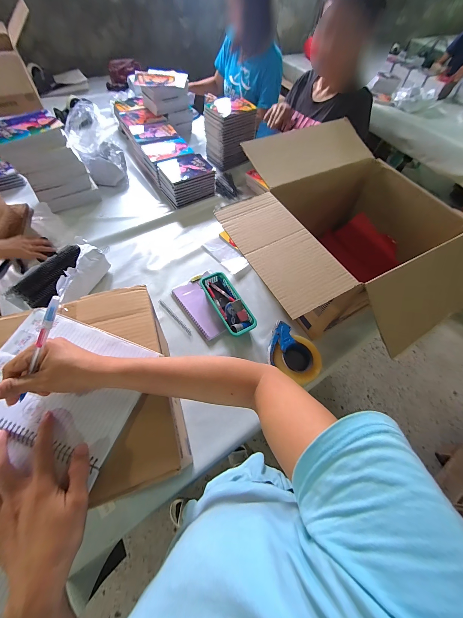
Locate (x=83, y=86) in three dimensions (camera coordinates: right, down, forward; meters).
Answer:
(-1.178, -1.767, 1.812)

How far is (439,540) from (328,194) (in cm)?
84.8

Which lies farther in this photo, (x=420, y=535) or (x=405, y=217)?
(x=405, y=217)

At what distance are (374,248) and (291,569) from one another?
3.000 ft

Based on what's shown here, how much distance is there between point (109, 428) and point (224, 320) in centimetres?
42.8

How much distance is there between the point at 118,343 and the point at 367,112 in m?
1.173

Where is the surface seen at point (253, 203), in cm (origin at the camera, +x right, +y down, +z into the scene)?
(5.6, -26.9, 59.1)

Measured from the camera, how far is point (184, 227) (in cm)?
100.1

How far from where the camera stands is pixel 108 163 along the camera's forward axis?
3.588 feet

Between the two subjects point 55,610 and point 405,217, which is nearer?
point 55,610

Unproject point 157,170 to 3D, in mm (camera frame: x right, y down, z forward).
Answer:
(-338, -637, 1060)

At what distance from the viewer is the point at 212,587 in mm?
185

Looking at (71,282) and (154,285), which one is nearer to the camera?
(71,282)

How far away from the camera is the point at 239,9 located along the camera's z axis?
1187 millimetres

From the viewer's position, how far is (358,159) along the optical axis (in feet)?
2.371

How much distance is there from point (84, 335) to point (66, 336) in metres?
0.027

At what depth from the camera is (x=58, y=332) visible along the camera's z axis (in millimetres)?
370

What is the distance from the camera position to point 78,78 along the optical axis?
181.1cm

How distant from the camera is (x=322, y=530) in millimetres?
168

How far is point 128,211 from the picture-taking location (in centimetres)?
104.3

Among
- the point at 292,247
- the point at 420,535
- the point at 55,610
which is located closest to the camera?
the point at 420,535

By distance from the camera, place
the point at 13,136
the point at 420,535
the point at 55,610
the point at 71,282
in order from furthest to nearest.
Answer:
1. the point at 13,136
2. the point at 71,282
3. the point at 55,610
4. the point at 420,535

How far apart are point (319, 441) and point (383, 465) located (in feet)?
0.142
